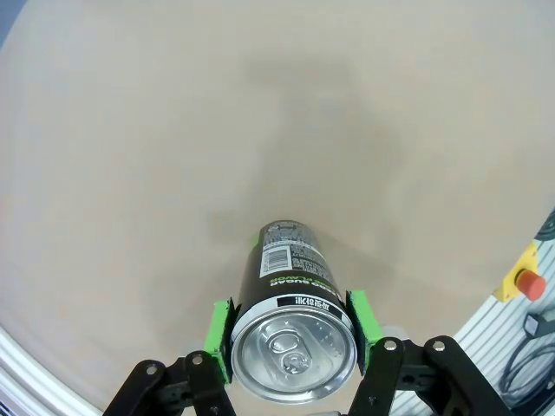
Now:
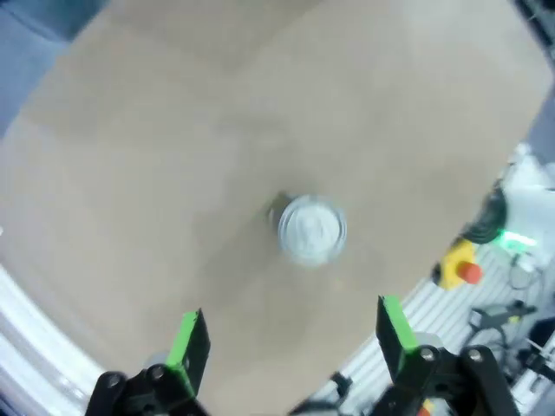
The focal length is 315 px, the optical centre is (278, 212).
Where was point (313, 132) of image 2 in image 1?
[312, 122]
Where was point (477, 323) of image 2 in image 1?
[531, 329]
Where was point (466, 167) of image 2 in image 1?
[541, 158]
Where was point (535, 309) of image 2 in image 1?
out of view
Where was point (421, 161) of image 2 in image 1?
[482, 154]
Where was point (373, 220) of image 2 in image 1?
[410, 246]
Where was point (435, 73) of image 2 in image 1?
[496, 17]
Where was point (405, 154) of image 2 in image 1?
[459, 145]
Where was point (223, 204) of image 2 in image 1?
[190, 240]
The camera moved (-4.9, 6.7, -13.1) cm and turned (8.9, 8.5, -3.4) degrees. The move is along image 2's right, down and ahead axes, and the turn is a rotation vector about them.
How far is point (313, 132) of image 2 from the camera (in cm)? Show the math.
Match in image 1: (312, 122)
Lens distortion: small
Corrected for the turn = (312, 122) rotated by (-8.9, -8.5, 3.4) degrees = (268, 174)
Disparity in x = 268 - 313 = -45 px
Pixels from centre = 268 - 278 = -10 px
Depth = (focal length * move right - pixels from centre * move ahead) / disparity = (315 * (-4.9) - (-10) * (-13.1)) / (-45) = (-1543.5 - 131) / (-45) = -1674.5 / (-45) = 37.2 cm
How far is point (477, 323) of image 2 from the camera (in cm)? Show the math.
Match in image 1: (531, 329)
Lens distortion: too large to triangulate
Estimated depth ~ 56.7 cm
